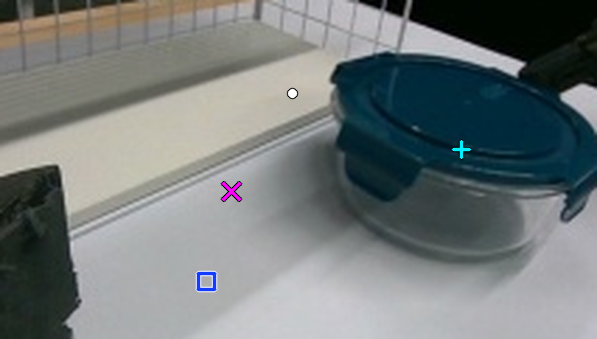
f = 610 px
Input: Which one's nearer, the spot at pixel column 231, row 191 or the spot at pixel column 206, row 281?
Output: spot at pixel column 206, row 281
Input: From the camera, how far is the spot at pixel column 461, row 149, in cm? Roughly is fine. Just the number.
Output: 30
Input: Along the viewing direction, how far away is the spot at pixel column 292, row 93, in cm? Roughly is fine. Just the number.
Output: 45
